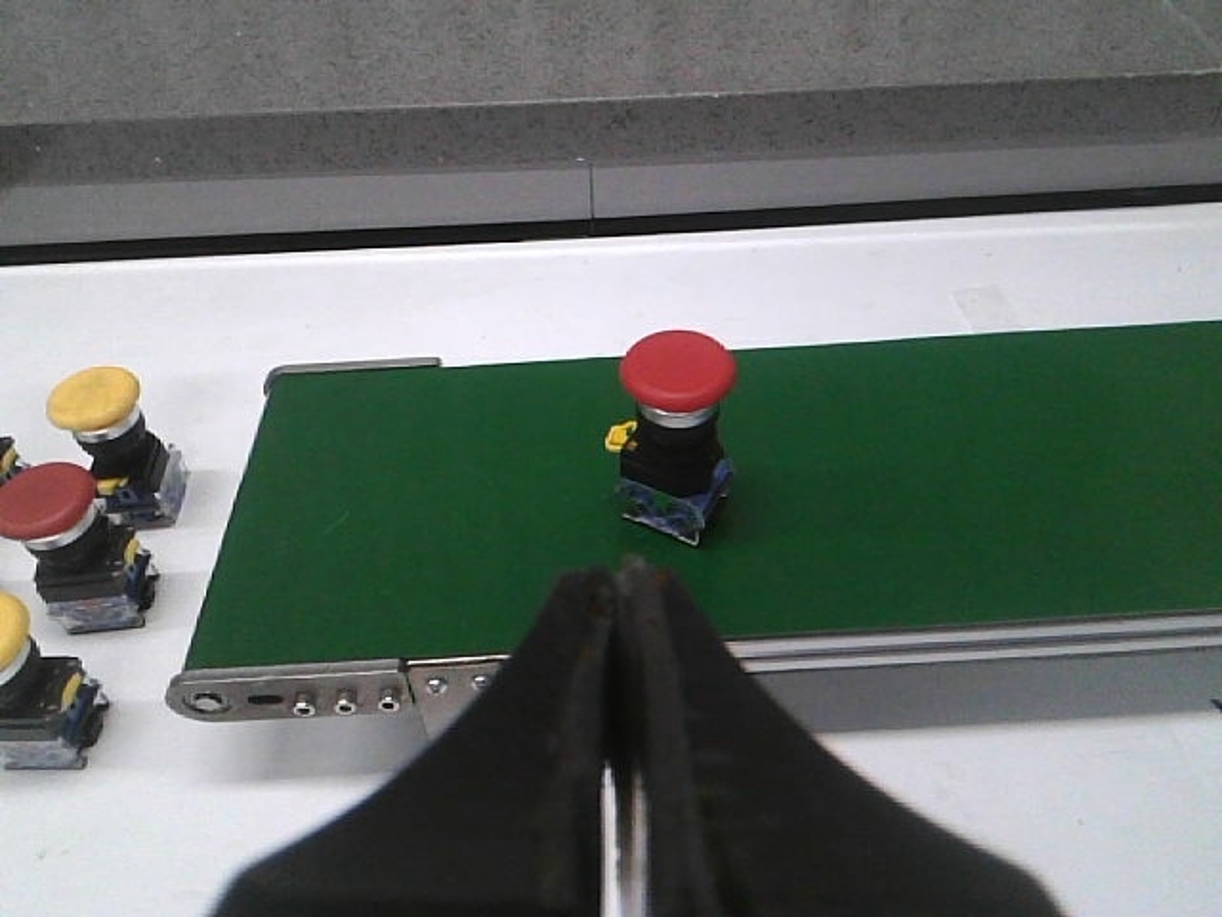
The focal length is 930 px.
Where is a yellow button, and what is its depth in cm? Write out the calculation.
Location: (100, 396)
Edge pixels: (50, 399), (136, 399)
Size in pixels = 136 − 50 = 86 px
True size ≈ 3.5 cm
Distance = focal length × true size / size in pixels = 930 × 3.5 / 86 = 37.8 cm
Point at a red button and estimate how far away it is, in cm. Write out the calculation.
Location: (676, 371)
Edge pixels: (621, 371), (736, 371)
Size in pixels = 736 − 621 = 115 px
True size ≈ 3.8 cm
Distance = focal length × true size / size in pixels = 930 × 3.8 / 115 = 30.7 cm
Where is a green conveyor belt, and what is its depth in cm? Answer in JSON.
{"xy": [986, 478], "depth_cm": 36.7}
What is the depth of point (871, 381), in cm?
40.9
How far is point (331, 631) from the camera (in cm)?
32.9
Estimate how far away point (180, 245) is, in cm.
60.9
